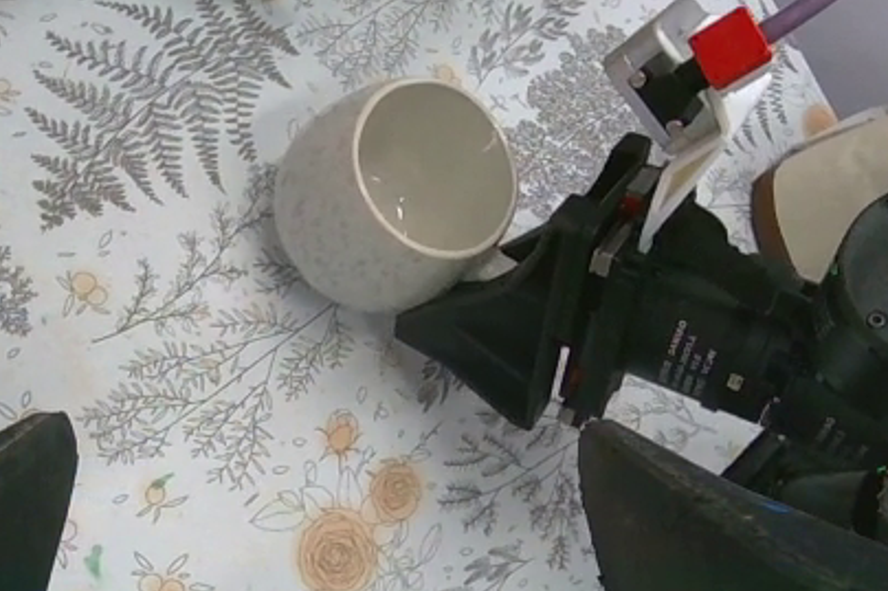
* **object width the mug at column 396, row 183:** 0.103 m
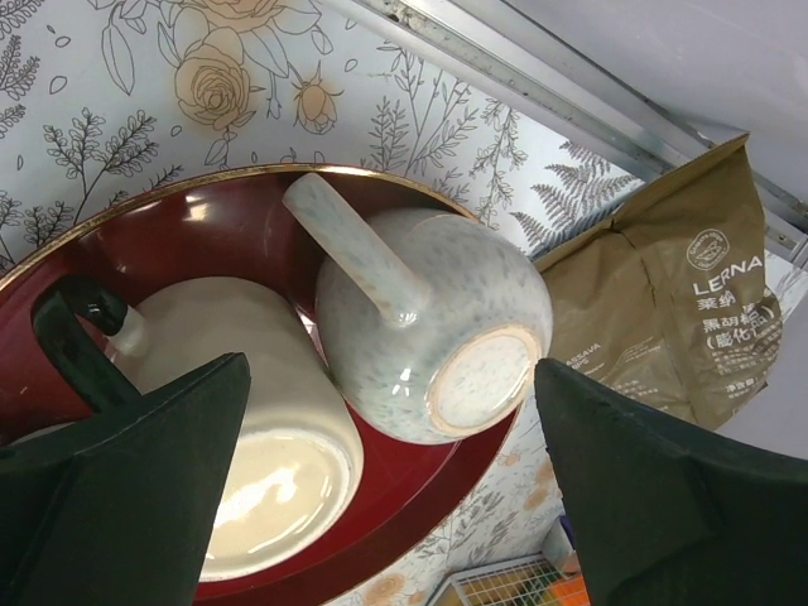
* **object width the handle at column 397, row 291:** 0.016 m
